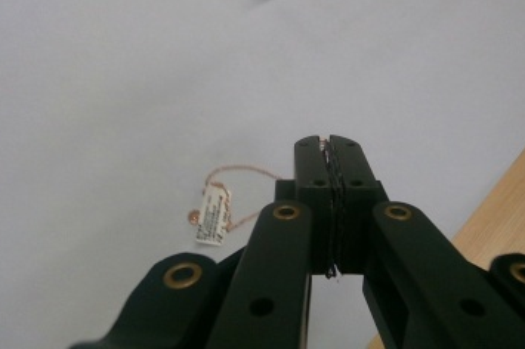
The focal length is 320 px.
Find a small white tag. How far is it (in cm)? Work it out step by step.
Location: (215, 216)
Opposite edges: (211, 244), (218, 184)
Size in pixels = sqrt((218 - 211)^2 + (244 - 184)^2) = 60 px
Real size ≈ 3.2 cm
Depth = focal length * real size / size in pixels = 320 * 3.2 / 60 = 17.1 cm
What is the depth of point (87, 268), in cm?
15.0
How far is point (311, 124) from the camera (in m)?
0.204
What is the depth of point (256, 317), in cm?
5.0
